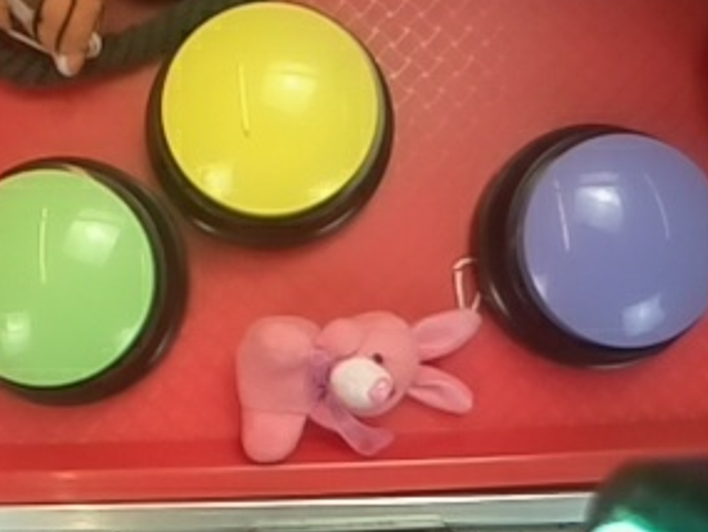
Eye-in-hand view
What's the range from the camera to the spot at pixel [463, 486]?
277 mm.
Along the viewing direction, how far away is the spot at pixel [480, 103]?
302 mm.
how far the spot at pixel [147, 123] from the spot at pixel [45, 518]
141 mm.
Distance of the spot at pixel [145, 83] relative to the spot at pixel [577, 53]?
157 mm.
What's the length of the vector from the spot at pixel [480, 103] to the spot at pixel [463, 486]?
135 mm.
